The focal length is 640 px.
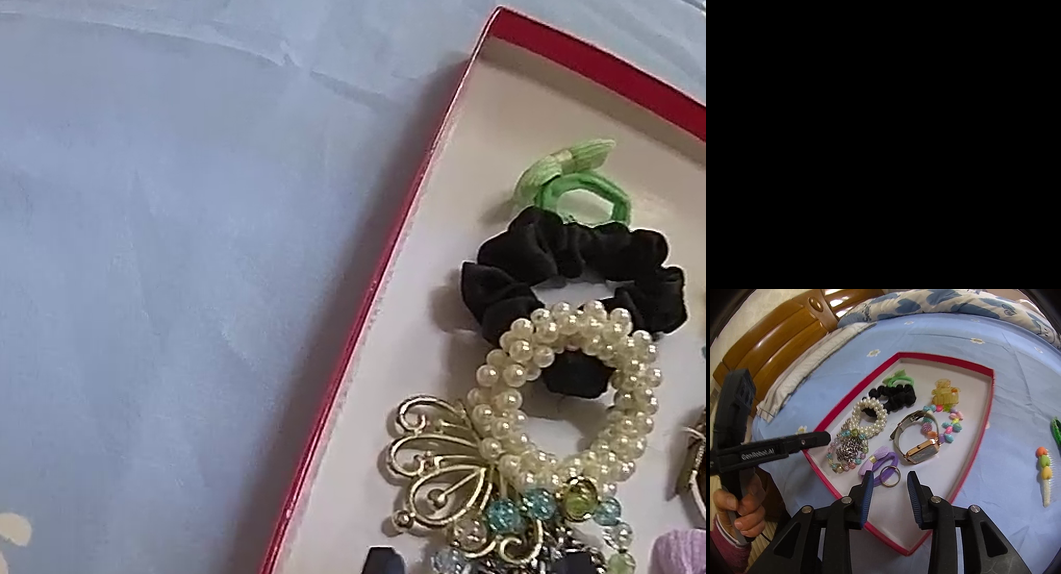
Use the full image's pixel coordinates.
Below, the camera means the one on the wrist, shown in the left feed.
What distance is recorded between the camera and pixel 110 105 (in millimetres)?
217

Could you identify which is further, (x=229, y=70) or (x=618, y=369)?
(x=229, y=70)

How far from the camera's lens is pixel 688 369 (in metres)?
0.203

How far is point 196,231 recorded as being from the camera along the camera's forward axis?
0.630 feet

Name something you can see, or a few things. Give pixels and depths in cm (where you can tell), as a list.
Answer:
- flowered blue bedsheet (92,221): 18.7 cm
- black scrunchie (582,269): 20.1 cm
- green hair tie (572,180)
- gold filigree butterfly (442,472): 15.7 cm
- pearl bracelet (572,388)

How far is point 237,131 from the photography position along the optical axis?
0.721 ft

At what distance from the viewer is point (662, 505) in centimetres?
16.9

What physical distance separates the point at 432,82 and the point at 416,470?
168 millimetres

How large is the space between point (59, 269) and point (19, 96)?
8.7 cm

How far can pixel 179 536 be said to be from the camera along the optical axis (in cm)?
13.9

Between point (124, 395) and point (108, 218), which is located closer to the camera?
point (124, 395)

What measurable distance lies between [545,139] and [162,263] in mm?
161

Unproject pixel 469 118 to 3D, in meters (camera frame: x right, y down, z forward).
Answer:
(0.044, -0.068, 0.251)

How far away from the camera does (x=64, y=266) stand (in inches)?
6.93

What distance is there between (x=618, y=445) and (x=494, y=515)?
0.047 meters

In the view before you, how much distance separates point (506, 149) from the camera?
0.807ft

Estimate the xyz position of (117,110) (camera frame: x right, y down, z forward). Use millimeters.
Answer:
(-85, -65, 216)

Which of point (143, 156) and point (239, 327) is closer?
point (239, 327)
